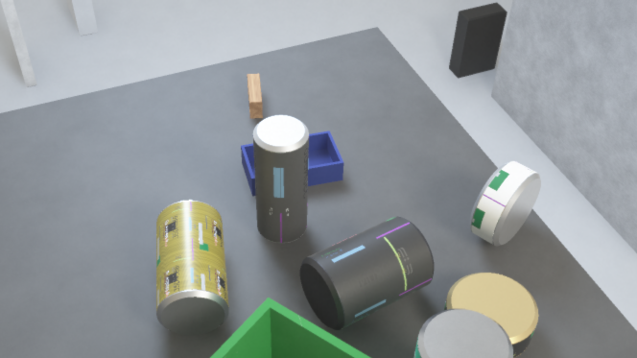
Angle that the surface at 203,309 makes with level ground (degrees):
90 degrees
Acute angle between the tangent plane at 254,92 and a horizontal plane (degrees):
1 degree
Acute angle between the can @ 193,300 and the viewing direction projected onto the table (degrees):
9 degrees
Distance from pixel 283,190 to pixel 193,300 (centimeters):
14 cm
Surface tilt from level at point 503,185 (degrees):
25 degrees
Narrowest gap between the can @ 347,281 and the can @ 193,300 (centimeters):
7 cm
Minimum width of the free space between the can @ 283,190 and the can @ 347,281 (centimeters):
6 cm
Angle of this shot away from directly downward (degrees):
47 degrees
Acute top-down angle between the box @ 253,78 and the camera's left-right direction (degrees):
84 degrees
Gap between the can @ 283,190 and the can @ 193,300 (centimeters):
4 cm
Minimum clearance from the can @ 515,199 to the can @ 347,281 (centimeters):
7 cm
